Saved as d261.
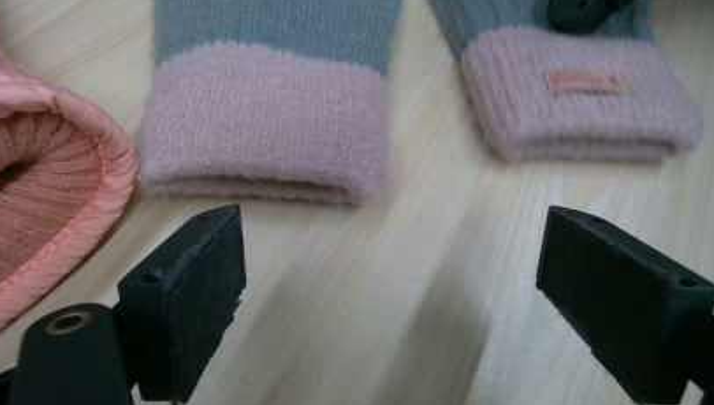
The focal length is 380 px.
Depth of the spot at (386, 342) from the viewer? 115 millimetres.
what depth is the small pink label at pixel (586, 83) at 143 millimetres.
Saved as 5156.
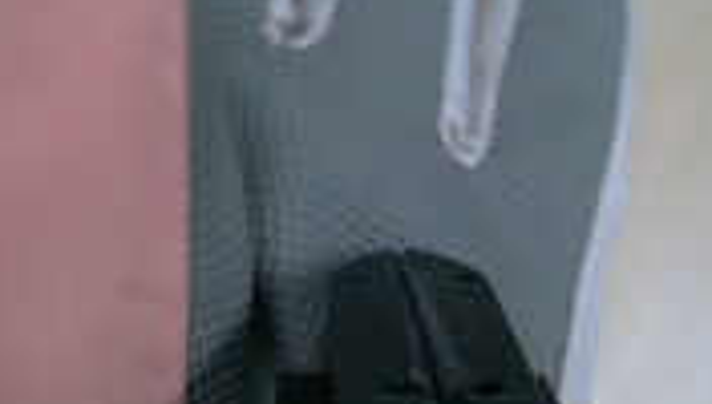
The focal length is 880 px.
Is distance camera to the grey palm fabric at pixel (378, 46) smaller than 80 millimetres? No.
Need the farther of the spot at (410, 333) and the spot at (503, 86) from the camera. The spot at (503, 86).
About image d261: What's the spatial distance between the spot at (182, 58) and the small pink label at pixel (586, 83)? 150 millimetres.
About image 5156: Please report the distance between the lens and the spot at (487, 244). 134 millimetres.
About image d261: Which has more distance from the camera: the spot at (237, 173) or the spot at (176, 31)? The spot at (176, 31).
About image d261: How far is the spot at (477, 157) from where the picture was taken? 146 millimetres.
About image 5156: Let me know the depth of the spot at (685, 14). 176 millimetres.
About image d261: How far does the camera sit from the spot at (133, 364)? 64 millimetres.
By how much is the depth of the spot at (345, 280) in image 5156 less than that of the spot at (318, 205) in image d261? 26 millimetres.
